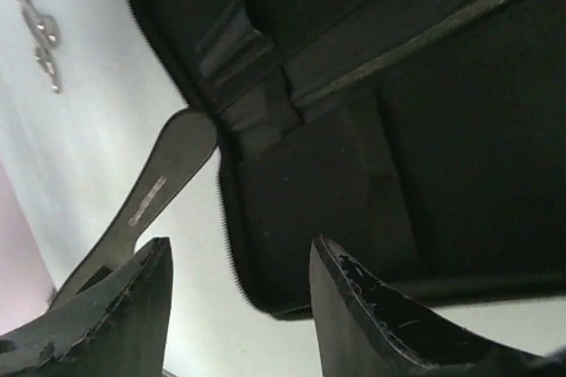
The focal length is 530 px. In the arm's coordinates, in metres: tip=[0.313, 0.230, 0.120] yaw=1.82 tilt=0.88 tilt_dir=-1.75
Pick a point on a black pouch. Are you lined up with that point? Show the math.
Black pouch: at (450, 50)
Going straight down, the gripper lands at: (425, 140)
Error right in the picture ≈ 0.002 m
Error up in the picture ≈ 0.037 m
Picture right, in the arm's axes = (cos(yaw), sin(yaw)) = (cos(1.82), sin(1.82)) = (-0.247, 0.969)
Picture up, in the arm's axes = (-sin(yaw), cos(yaw)) = (-0.969, -0.247)
Move = error right × picture right + error up × picture up = 0.002 × (-0.247, 0.969) + 0.037 × (-0.969, -0.247) = (-0.036, -0.007) m
Goal = tip + move = (0.313, 0.230) + (-0.036, -0.007) = (0.277, 0.223) m
Length of the move = √((-0.036)² + (-0.007)²) = 0.037 m
Lined up (within 0.02 m)? 0.037 ≥ 0.02, so no
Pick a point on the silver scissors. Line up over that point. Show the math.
Silver scissors: at (42, 23)
Going straight down, the gripper lands at: (425, 140)
Error right in the picture ≈ -0.348 m
Error up in the picture ≈ -0.023 m (measured in the arm's xy plane; from this camera angle, the point appears above the landing spot)
Picture right, in the arm's axes = (cos(yaw), sin(yaw)) = (cos(1.82), sin(1.82)) = (-0.247, 0.969)
Picture up, in the arm's axes = (-sin(yaw), cos(yaw)) = (-0.969, -0.247)
Move = error right × picture right + error up × picture up = -0.348 × (-0.247, 0.969) + (-0.023) × (-0.969, -0.247) = (0.108, -0.332) m
Goal = tip + move = (0.313, 0.230) + (0.108, -0.332) = (0.421, -0.102) m
Length of the move = √(0.108² + (-0.332)²) = 0.349 m
Lined up to begin with (within 0.02 m)? 0.349 ≥ 0.02, so no
